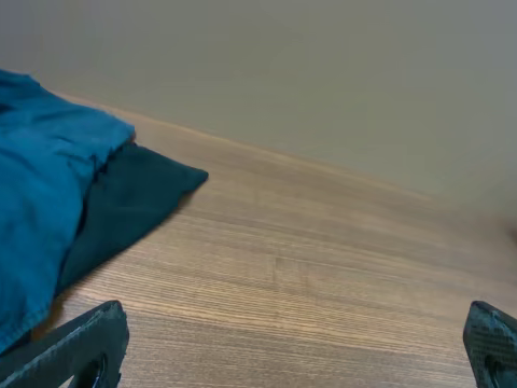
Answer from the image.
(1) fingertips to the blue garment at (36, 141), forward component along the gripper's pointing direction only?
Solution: 269 mm
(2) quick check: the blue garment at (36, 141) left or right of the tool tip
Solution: left
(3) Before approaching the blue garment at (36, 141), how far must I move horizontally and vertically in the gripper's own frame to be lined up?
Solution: left by 268 mm, down by 35 mm
